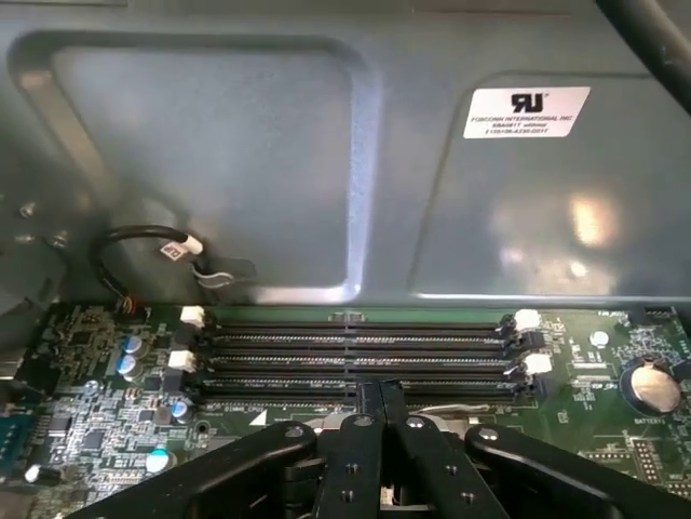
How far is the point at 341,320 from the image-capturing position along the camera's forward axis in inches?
7.87

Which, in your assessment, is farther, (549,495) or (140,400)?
(140,400)

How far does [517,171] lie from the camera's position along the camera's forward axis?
13.3 centimetres

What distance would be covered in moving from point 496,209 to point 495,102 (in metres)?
0.04

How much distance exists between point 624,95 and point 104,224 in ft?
0.56

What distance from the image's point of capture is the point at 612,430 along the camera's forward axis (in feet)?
0.58

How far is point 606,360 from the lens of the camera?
0.19 meters

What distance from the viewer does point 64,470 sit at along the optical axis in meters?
0.17

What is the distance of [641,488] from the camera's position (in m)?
0.08

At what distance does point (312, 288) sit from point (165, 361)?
73 millimetres

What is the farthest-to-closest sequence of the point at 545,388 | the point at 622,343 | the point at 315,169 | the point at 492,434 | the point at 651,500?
the point at 622,343 → the point at 545,388 → the point at 315,169 → the point at 492,434 → the point at 651,500

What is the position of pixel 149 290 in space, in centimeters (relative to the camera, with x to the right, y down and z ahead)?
(-9.0, 1.2, 19.3)

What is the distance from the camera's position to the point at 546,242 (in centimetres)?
16.5

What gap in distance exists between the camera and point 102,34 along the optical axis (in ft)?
0.32

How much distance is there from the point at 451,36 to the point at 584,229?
0.10m

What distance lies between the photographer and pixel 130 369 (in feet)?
0.59

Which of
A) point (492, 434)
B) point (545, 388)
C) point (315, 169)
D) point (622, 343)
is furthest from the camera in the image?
point (622, 343)

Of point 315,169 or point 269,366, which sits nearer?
point 315,169

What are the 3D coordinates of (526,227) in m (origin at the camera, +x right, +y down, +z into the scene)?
(0.066, -0.014, 0.157)

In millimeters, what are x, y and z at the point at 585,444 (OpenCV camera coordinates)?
(98, 74, 173)

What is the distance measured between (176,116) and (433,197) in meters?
0.08

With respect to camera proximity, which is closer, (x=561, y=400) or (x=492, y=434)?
(x=492, y=434)

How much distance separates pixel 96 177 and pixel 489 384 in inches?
6.73
